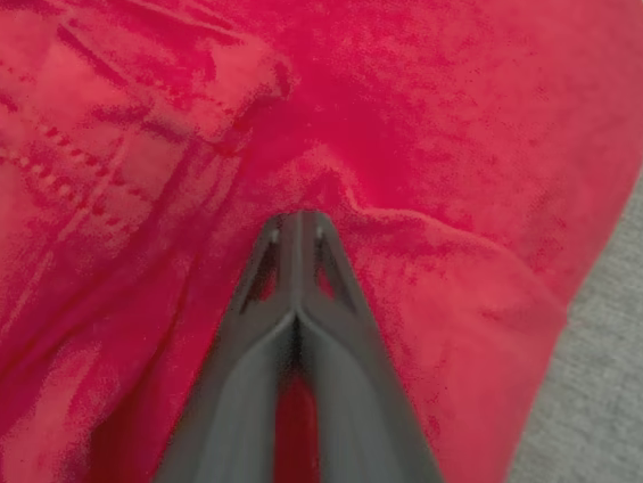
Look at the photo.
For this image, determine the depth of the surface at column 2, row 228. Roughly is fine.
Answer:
8 cm
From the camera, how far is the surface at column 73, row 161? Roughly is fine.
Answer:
8 cm
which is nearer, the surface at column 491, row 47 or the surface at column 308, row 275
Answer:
the surface at column 308, row 275
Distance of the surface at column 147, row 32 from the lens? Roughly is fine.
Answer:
10 cm
